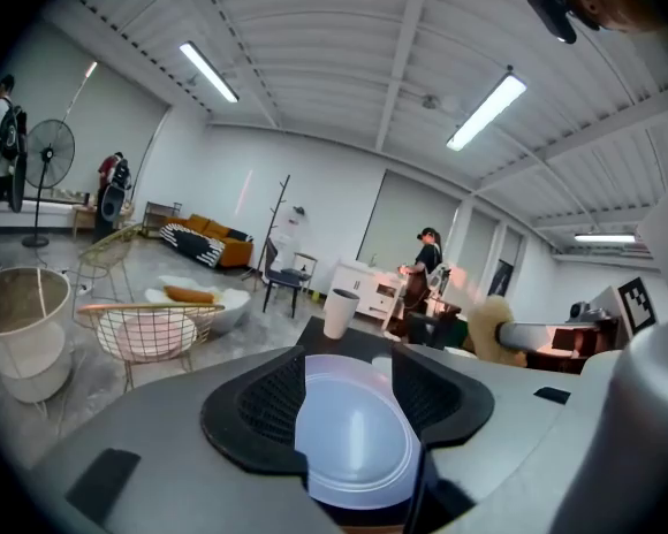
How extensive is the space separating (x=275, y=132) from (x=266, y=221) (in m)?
1.739

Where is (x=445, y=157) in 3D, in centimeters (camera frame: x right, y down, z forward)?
(172.1, -173.5, 214.0)

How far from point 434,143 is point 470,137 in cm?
84.7

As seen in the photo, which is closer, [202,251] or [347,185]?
[202,251]

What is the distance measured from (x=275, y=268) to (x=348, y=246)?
1200 mm

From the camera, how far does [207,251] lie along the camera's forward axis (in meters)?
2.318

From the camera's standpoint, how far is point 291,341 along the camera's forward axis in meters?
1.548

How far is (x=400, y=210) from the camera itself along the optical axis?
280.6cm

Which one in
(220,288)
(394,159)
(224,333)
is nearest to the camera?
(224,333)

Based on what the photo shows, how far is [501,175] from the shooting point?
170.3cm

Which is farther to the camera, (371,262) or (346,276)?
(371,262)

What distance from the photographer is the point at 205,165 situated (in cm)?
282.1

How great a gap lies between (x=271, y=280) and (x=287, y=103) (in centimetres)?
267.0

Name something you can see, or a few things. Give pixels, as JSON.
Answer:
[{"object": "plate", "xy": [356, 441]}]

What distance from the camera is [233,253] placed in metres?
2.521

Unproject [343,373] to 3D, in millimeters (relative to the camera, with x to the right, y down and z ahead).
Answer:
(15, 193, 289)

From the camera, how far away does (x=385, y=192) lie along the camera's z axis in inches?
110.28

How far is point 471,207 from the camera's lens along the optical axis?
8.542 feet
